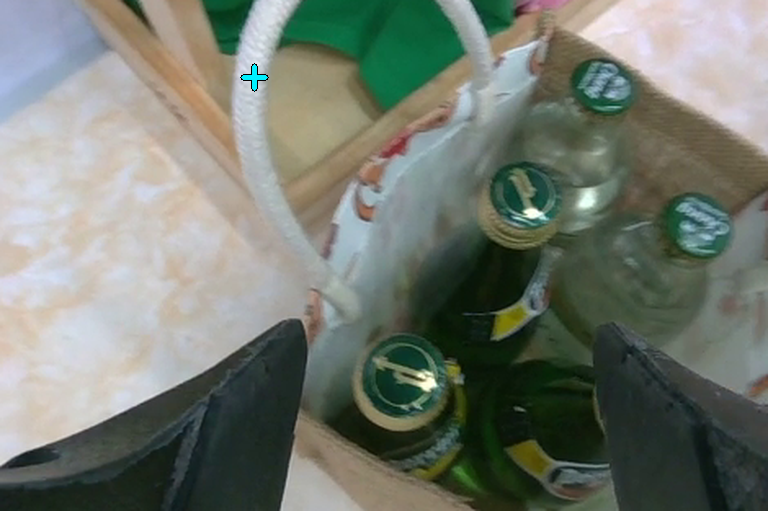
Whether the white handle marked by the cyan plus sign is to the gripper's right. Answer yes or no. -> No
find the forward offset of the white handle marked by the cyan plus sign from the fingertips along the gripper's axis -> The forward distance from the fingertips along the approach axis to the white handle marked by the cyan plus sign is 6.3 cm.
